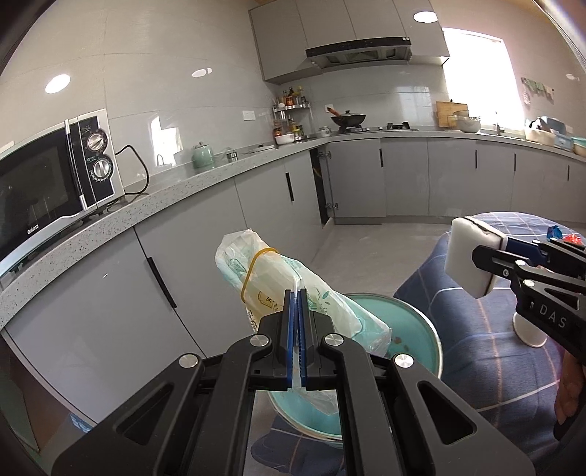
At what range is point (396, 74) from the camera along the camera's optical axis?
1.587 meters

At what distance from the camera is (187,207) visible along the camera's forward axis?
0.539m

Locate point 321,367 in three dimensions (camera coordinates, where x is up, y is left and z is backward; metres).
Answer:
(-0.043, -0.010, -0.068)

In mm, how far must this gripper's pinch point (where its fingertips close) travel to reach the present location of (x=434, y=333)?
210

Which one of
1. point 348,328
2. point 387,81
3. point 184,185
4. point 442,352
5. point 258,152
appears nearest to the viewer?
point 348,328

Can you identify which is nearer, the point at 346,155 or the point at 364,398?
the point at 364,398

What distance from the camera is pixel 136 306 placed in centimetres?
39.9

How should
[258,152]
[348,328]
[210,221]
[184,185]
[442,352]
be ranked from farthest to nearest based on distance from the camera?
[258,152] → [210,221] → [184,185] → [442,352] → [348,328]

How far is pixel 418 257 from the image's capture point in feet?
4.366

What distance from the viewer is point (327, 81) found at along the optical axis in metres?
1.873

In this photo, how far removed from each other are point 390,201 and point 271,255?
1.804m

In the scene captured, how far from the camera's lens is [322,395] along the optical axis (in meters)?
0.105

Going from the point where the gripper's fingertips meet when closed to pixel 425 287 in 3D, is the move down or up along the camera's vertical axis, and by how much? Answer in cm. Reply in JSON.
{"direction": "down", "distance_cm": 4.1}

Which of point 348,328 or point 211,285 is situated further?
point 211,285

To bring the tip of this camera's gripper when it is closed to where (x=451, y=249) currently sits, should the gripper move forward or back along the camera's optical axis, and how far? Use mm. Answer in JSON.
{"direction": "forward", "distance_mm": 33}

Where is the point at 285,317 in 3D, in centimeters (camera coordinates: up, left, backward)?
(-3.4, 0.3, -9.7)

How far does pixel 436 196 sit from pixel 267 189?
1.422 meters

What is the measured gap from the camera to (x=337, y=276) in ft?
4.386

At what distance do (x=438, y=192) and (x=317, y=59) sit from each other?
5.090 ft

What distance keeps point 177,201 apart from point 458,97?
2.493m

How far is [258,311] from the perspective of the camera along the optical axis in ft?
0.464

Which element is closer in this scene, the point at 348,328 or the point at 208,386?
the point at 208,386

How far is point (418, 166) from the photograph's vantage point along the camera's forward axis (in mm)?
1498

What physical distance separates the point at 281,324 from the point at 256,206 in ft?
2.568

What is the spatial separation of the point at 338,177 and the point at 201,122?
1138 mm

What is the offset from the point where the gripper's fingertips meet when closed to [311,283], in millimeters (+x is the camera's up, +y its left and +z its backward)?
(9, -12, -6)

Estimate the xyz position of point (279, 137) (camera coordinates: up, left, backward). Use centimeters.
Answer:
(81.5, 10.9, -165.7)
